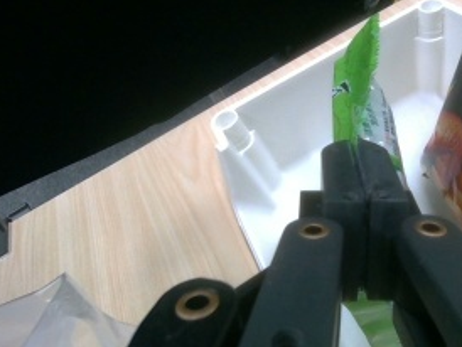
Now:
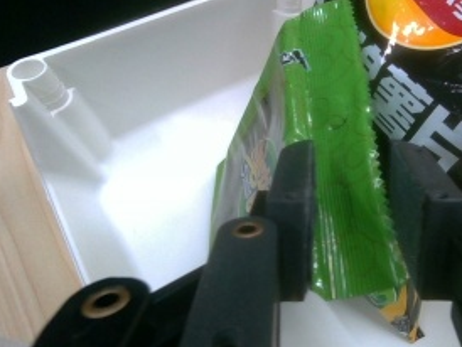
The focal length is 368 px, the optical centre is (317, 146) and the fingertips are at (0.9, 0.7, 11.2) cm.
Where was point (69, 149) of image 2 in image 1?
[254, 181]
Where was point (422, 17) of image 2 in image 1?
out of view
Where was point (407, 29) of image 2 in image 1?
out of view
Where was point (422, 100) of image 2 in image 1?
out of view
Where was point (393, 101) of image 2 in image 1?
out of view
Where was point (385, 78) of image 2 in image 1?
out of view
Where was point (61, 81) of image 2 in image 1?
[245, 126]
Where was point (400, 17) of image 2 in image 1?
out of view
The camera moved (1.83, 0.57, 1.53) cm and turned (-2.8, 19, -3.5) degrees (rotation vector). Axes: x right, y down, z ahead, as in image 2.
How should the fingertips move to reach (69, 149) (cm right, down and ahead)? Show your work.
Match in image 1: (254, 181)
Lens distortion: small
With the camera's turn undone = (254, 181) rotated by (2.8, -19, 3.5) degrees = (114, 158)
Parallax in x = 114 - 69 = 45 px
Pixels from centre = 114 - 317 = -203 px
Depth = (focal length * move right - pixels from centre * move ahead) / parallax = (368 * 1.83 - (-203) * 1.53) / 45 = (673.44 - (-310.59)) / 45 = 984.03 / 45 = 21.9 cm
Right of the camera: about -14.9 cm
Down from the camera: about 0.1 cm
Offset = (right, down, depth) - fingertips = (-14.9, 0.1, 21.9) - (0.9, 0.7, 11.2) = (-15.8, -0.6, 10.7) cm
Between the fingers? no
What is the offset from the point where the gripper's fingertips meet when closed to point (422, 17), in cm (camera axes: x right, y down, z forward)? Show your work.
Match in image 1: out of view, so can't triangulate
Depth: about 12.9 cm
Right of the camera = (x - centre x) * depth / focal length = (422 - 317) * 12.9 / 368 = 3.7 cm
Down from the camera = (y - centre y) * depth / focal length = (17 - 146) * 12.9 / 368 = -4.5 cm
Offset = (right, down, depth) - fingertips = (3.7, -4.5, 12.9) - (0.9, 0.7, 11.2) = (2.8, -5.2, 1.7) cm
Between the fingers? no
